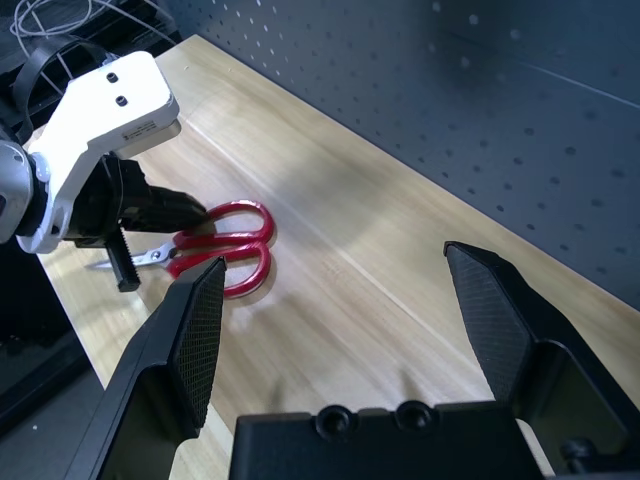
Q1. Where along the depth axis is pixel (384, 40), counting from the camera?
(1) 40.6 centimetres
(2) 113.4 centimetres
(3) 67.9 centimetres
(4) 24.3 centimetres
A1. (4) 24.3 centimetres

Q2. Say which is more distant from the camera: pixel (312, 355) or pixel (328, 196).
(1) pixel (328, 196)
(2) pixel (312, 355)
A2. (1) pixel (328, 196)

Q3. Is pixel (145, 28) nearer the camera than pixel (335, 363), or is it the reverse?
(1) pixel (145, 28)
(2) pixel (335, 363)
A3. (2) pixel (335, 363)

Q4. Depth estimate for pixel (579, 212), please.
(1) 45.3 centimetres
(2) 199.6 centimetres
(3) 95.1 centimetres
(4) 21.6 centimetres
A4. (4) 21.6 centimetres

